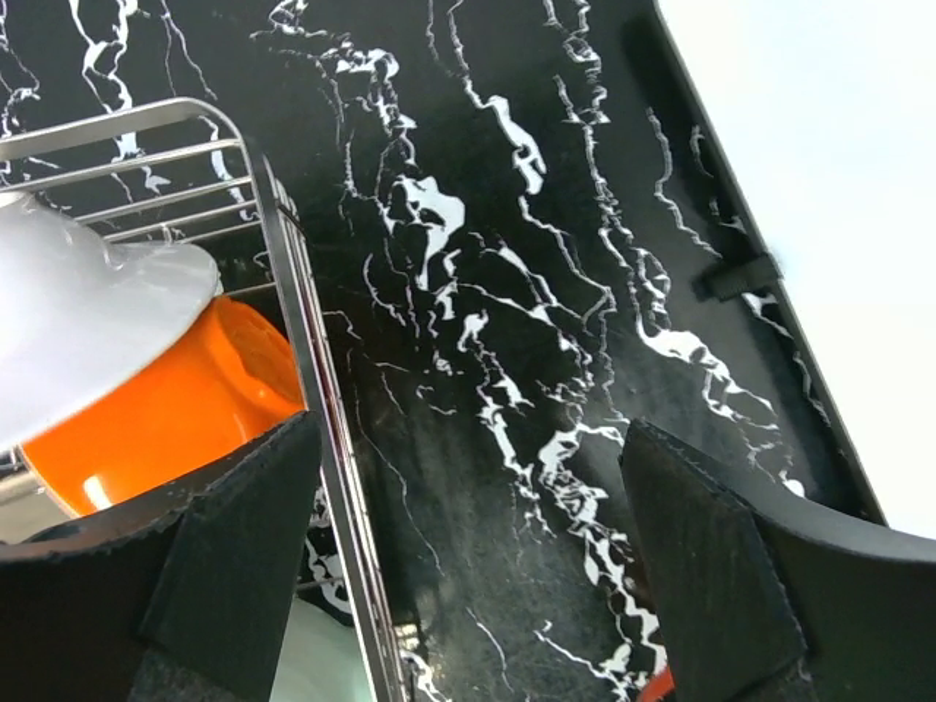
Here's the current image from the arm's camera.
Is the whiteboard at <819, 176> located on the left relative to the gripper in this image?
no

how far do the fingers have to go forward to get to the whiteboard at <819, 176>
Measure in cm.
12.4 centimeters

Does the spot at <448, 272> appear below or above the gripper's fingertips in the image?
above

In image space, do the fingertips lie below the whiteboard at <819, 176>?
yes

